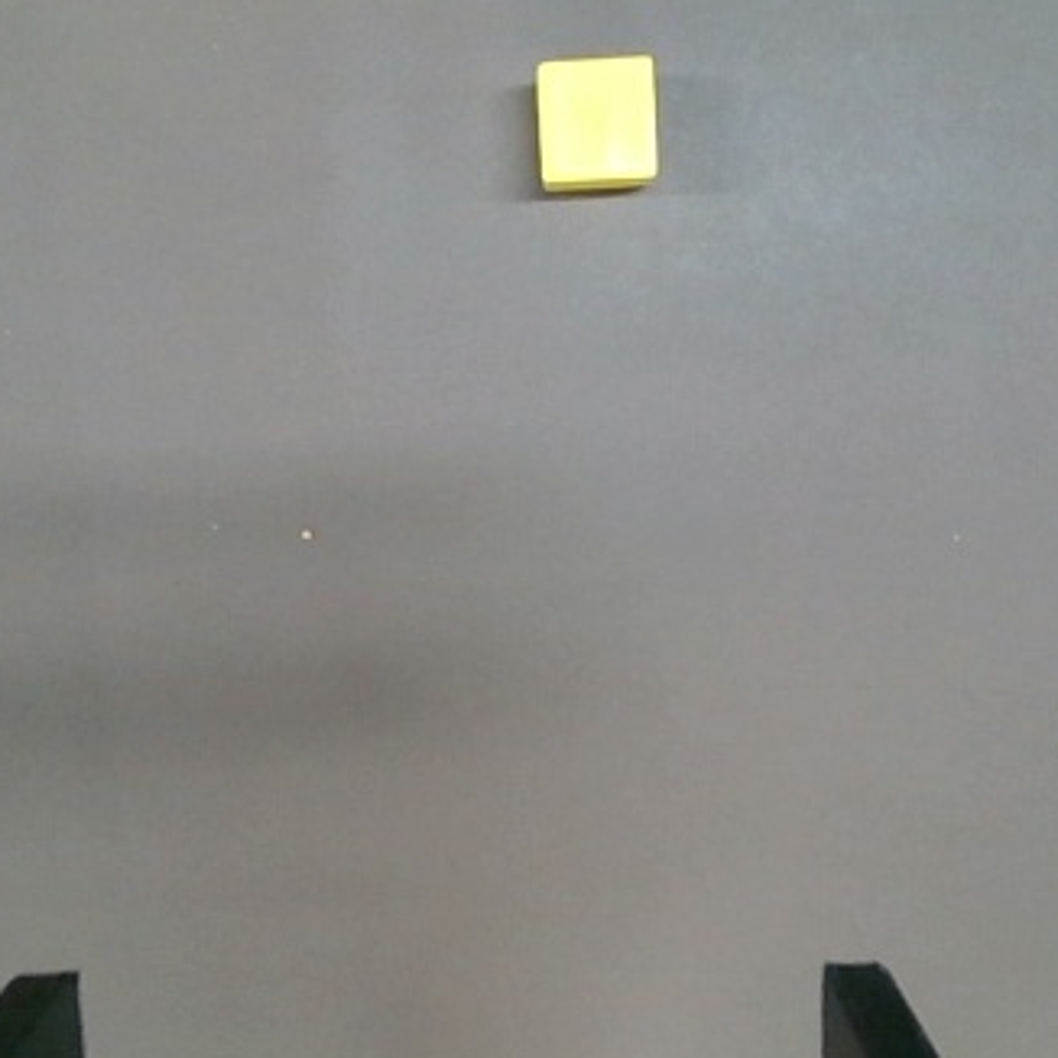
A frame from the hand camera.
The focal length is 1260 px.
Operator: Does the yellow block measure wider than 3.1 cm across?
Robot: Yes
